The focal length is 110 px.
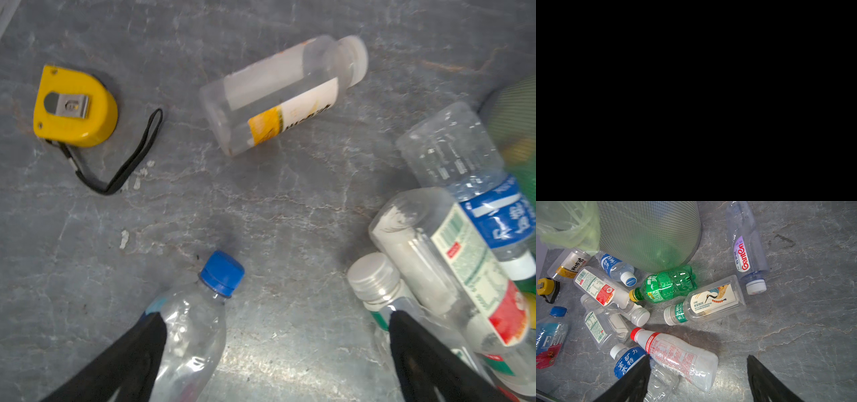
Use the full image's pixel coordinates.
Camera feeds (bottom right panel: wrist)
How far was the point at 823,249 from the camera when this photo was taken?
0.22m

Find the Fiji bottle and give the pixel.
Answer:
(550, 338)

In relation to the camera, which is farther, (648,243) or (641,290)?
(641,290)

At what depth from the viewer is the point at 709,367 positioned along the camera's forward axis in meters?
0.18

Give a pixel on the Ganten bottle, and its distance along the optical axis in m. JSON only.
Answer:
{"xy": [746, 251], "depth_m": 0.203}

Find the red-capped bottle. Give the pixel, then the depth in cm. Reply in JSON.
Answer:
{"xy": [675, 354], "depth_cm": 20.2}

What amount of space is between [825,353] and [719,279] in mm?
222

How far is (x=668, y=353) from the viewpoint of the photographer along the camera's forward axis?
205mm

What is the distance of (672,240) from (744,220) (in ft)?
0.46

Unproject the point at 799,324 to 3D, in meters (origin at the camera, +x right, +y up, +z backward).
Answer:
(0.188, -0.045, -0.207)

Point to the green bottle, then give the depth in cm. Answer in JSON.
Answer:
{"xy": [668, 284], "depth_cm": 22.8}

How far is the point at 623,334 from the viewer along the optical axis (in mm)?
279

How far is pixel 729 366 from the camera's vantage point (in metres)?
0.23

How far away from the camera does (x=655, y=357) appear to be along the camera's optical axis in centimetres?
21.7

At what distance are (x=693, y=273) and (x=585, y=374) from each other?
402 mm

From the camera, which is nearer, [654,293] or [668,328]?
[654,293]

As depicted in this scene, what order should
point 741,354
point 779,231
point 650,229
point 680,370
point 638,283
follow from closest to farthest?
point 650,229 < point 680,370 < point 741,354 < point 779,231 < point 638,283

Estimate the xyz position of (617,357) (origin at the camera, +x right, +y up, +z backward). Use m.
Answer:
(-0.170, -0.117, -0.240)

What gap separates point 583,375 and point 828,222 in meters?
0.68

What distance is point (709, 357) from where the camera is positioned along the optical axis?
0.19m

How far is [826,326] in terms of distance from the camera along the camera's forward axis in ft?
0.64
